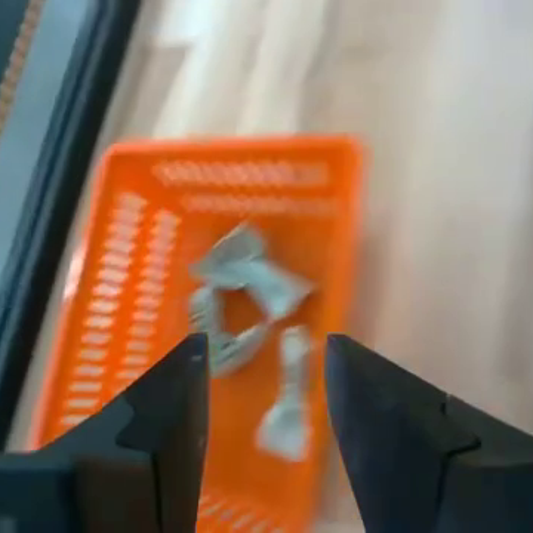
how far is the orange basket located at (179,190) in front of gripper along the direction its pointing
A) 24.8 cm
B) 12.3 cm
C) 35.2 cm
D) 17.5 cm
B)
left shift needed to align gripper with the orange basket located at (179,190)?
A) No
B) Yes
B)
